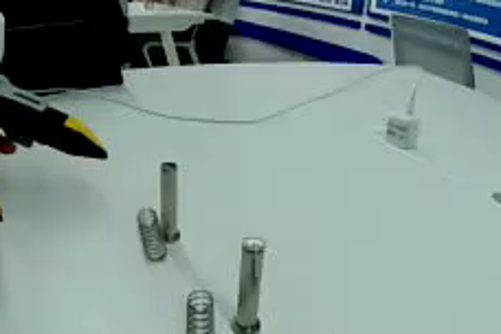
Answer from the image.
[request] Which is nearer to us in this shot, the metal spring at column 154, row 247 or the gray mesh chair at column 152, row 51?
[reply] the metal spring
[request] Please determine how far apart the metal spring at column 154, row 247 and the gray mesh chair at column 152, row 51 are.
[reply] 222 centimetres
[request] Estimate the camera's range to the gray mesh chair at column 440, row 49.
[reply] 165 centimetres
